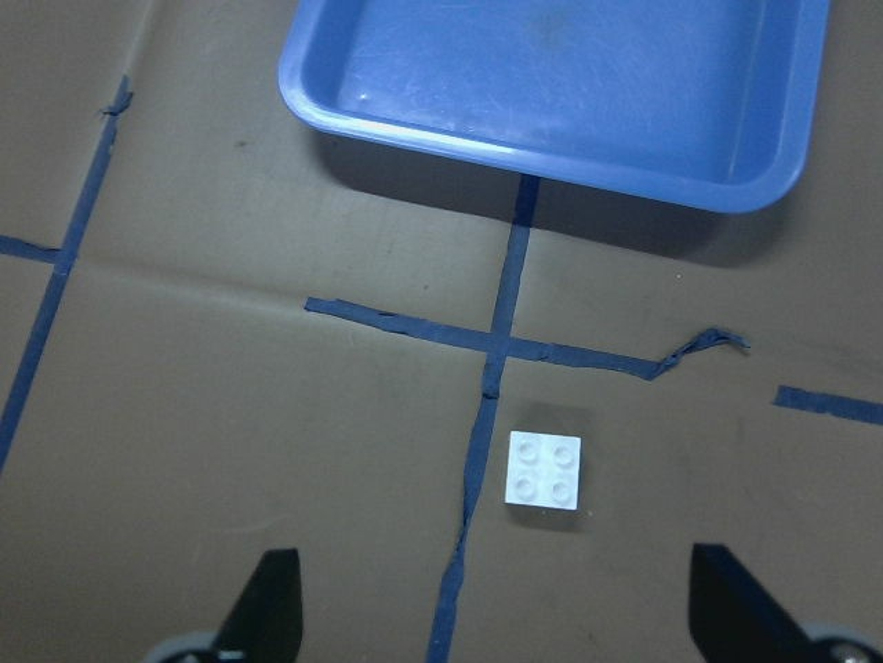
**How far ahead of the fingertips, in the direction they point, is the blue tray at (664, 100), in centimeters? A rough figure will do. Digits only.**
20

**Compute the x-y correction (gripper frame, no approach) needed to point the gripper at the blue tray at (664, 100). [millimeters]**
right by 105, up by 165

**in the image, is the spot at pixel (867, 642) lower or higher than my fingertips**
lower

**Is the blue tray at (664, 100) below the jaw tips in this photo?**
no

